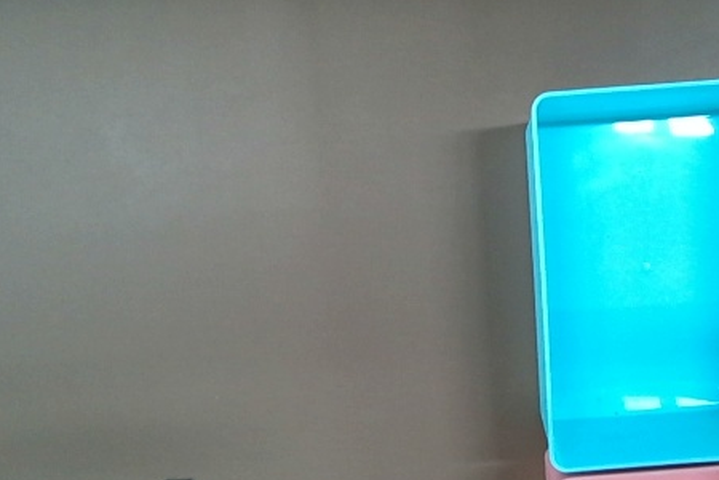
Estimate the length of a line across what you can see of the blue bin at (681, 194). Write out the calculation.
Real size ≈ 32.2 cm
Opposite edges: (676, 84), (696, 461)
Apparent size = √((696 − 676)² + (461 − 84)²) = 378 px
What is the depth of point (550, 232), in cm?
60.5
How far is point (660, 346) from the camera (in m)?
0.612
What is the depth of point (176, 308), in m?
0.614
